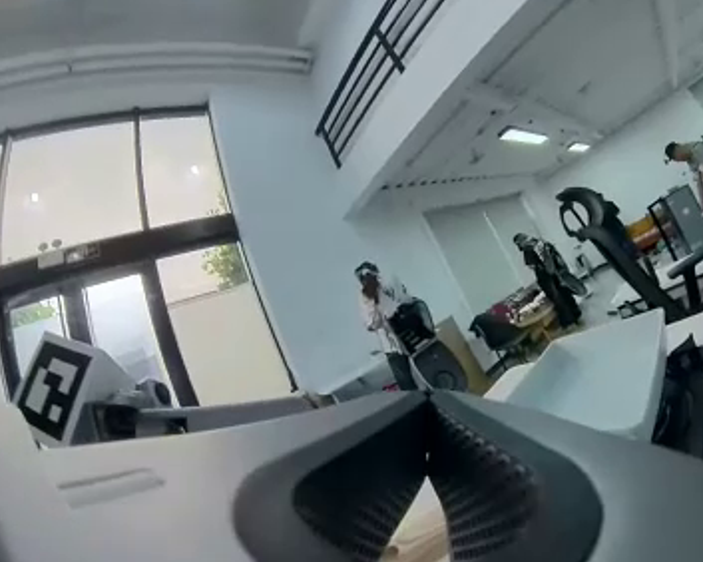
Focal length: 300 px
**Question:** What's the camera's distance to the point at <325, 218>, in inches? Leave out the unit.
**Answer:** 134.6

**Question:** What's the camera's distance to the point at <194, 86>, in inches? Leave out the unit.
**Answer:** 125.0

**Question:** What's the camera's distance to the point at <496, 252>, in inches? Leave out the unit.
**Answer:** 174.1

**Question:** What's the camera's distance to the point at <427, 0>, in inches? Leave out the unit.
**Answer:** 71.4

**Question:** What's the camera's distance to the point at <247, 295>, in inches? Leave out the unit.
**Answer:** 123.1

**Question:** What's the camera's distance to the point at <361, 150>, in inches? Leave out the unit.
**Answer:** 111.1

